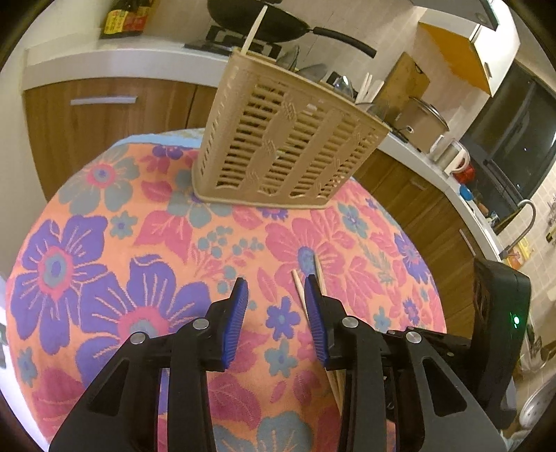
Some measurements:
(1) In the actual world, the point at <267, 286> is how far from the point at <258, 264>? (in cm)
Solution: Approximately 2.3 cm.
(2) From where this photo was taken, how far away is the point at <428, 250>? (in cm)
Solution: Approximately 86.9 cm.
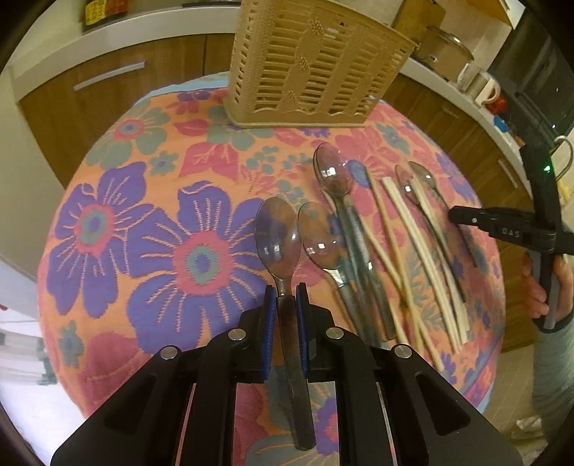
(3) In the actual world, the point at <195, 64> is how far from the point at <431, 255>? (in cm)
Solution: Approximately 44.9 cm.
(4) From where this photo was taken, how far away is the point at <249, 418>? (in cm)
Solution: Approximately 9.8 cm.
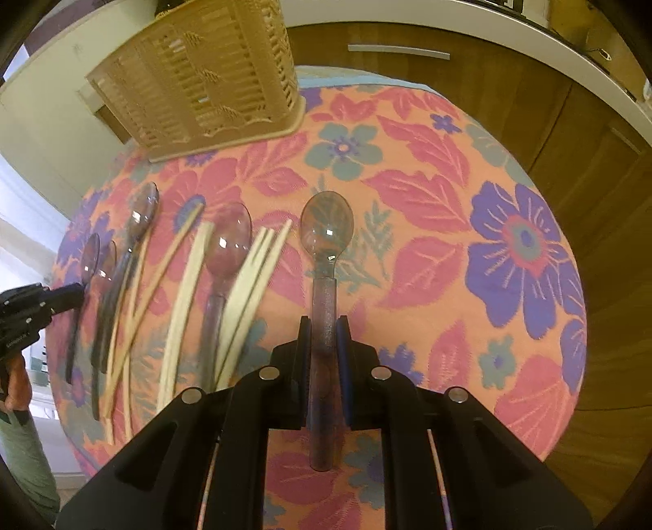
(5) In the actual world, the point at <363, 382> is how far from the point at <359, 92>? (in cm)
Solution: Approximately 25.8 cm.
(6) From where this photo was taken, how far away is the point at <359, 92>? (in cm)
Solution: Approximately 21.3 cm.
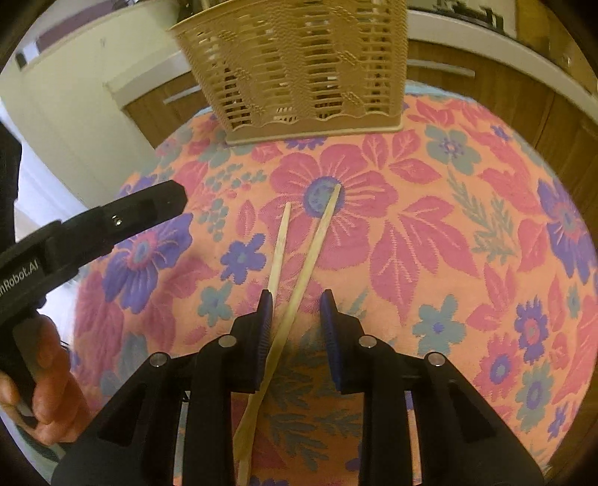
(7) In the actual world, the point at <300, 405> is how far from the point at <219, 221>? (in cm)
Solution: Approximately 14.4 cm.
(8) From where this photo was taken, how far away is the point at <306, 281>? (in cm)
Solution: Approximately 13.7 cm.
